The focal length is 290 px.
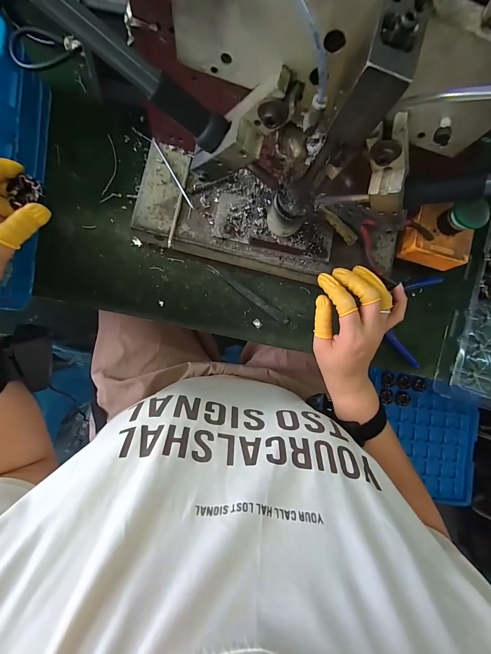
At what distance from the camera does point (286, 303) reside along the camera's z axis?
1.208 ft

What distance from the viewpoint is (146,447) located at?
0.234 metres

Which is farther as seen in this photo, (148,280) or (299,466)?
(148,280)

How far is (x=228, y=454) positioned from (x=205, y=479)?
1.13 inches

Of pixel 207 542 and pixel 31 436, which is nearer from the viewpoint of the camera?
pixel 207 542

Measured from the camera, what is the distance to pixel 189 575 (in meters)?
0.167

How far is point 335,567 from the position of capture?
0.611 ft

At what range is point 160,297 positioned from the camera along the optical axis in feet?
1.145

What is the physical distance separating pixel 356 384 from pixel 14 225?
366 mm

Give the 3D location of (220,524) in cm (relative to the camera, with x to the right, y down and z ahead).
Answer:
(-1.7, 13.4, 19.4)

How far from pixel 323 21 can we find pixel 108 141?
0.314m

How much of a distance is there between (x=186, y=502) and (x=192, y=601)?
5.6 centimetres

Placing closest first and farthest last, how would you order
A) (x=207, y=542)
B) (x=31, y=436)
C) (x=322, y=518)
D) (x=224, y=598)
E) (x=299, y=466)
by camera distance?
(x=224, y=598) < (x=207, y=542) < (x=322, y=518) < (x=299, y=466) < (x=31, y=436)

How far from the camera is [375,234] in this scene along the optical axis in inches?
13.13

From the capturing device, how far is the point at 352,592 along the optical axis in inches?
6.94

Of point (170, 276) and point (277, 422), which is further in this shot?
point (170, 276)

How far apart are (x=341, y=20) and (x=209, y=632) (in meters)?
0.303

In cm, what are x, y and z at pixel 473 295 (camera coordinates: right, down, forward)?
(30.2, -4.2, 37.9)

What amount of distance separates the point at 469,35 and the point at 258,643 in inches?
11.91

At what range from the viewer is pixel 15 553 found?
0.171m

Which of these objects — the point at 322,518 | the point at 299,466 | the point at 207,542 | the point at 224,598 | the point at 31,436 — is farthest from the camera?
the point at 31,436

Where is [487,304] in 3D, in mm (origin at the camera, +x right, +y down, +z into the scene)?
(332, -31, 392)

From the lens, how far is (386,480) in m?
0.260
